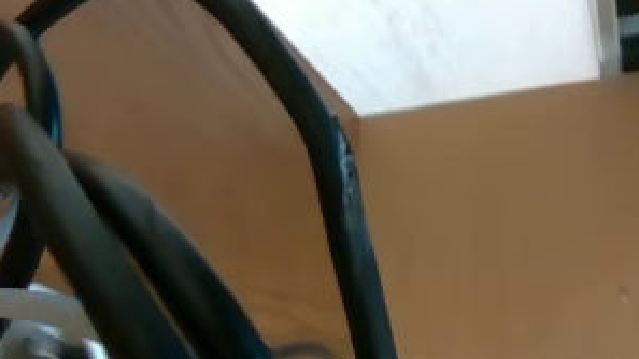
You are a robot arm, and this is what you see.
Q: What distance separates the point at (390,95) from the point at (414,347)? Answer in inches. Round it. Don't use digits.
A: fourteen inches
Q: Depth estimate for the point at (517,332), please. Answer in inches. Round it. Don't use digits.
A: thirty-four inches
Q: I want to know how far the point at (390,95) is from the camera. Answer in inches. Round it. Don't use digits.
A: thirty-nine inches
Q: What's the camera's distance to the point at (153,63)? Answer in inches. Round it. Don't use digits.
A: twenty-four inches
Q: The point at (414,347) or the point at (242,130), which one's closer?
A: the point at (242,130)
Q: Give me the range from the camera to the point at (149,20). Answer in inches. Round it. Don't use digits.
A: twenty-four inches
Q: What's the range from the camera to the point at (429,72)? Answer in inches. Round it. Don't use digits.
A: thirty-seven inches
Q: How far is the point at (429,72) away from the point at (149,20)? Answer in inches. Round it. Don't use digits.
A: seventeen inches
